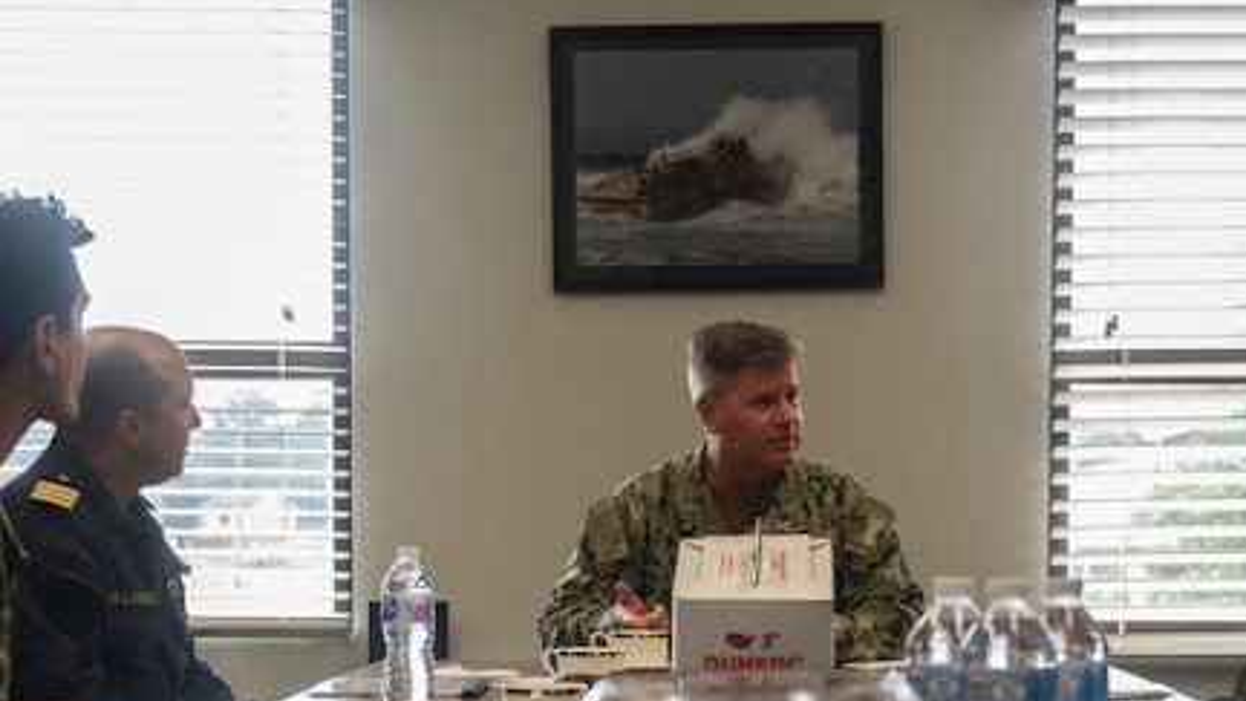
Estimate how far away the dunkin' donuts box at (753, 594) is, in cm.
242.4
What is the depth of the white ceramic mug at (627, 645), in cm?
275.4
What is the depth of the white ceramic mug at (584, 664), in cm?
266.2
